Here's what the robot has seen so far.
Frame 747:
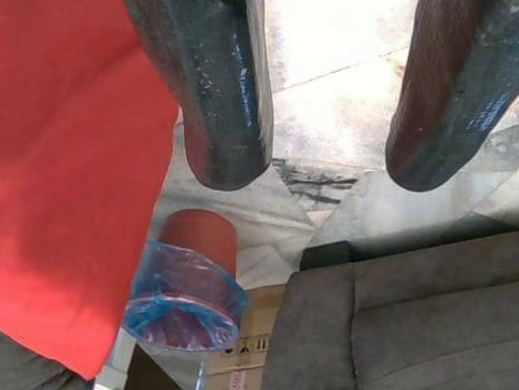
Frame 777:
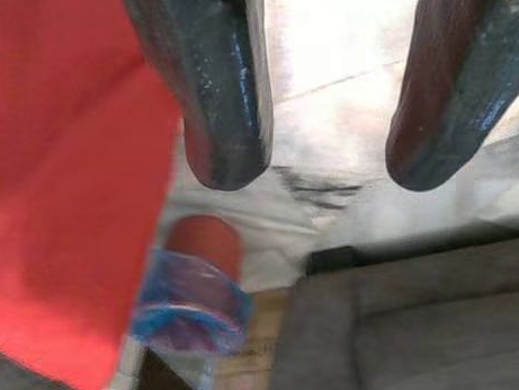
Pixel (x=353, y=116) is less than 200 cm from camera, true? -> yes
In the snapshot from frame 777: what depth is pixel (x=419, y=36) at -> The camera is separated from pixel (x=419, y=36) by 8.2 cm.
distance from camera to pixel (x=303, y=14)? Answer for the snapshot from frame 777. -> Pixel (x=303, y=14) sits 69.2 cm from the camera.
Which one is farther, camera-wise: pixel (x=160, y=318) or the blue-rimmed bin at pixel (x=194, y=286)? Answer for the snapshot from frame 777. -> Out of pixel (x=160, y=318) and the blue-rimmed bin at pixel (x=194, y=286), the one further from the camera is pixel (x=160, y=318).
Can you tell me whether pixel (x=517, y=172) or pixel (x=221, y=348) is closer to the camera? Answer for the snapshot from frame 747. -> Depth-wise, of pixel (x=517, y=172) and pixel (x=221, y=348), the nearer is pixel (x=517, y=172).
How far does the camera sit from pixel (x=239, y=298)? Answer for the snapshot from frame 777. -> Pixel (x=239, y=298) appears at a camera distance of 100.4 cm.
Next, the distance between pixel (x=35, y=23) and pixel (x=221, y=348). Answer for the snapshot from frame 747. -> Pixel (x=221, y=348) lies at a distance from pixel (x=35, y=23) of about 82.3 cm.
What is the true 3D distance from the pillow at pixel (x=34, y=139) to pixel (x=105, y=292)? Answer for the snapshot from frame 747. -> From the pillow at pixel (x=34, y=139) to pixel (x=105, y=292) it is 17.8 cm.
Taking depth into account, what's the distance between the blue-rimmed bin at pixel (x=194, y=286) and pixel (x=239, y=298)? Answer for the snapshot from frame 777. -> A straight line from the blue-rimmed bin at pixel (x=194, y=286) to pixel (x=239, y=298) would be 11.6 cm long.
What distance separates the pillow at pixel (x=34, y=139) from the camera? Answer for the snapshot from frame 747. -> From the look of it, the pillow at pixel (x=34, y=139) is 44.0 cm from the camera.
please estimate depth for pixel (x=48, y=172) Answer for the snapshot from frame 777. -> The estimated depth of pixel (x=48, y=172) from the camera is 45.3 cm.
